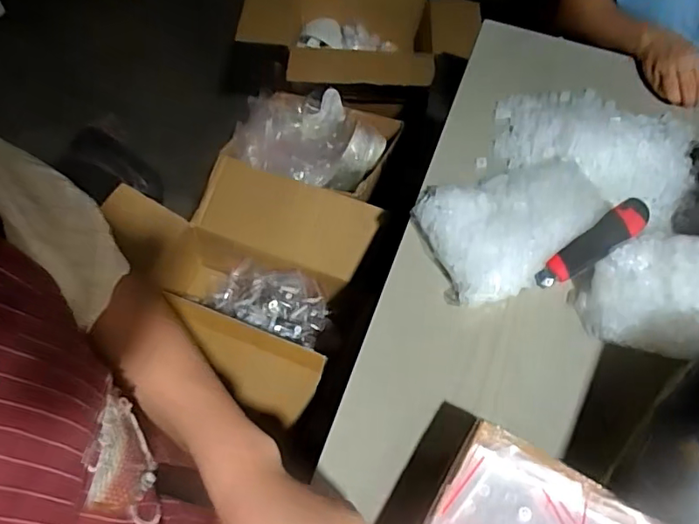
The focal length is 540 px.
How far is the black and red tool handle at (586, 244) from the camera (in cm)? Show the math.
Opposite edges: (535, 282), (647, 206)
Actual size: about 15.2 cm
Apparent size = sqrt((647 - 535)^2 + (282 - 206)^2) = 135 px
Depth = focal length * actual size / apparent size = 540 * 15.2 / 135 = 60.8 cm
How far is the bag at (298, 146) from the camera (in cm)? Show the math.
Opposite edges: (238, 123), (377, 164)
Actual size: about 29.8 cm
Apparent size = sqrt((377 - 238)^2 + (164 - 123)^2) = 145 px
Depth = focal length * actual size / apparent size = 540 * 29.8 / 145 = 111.0 cm
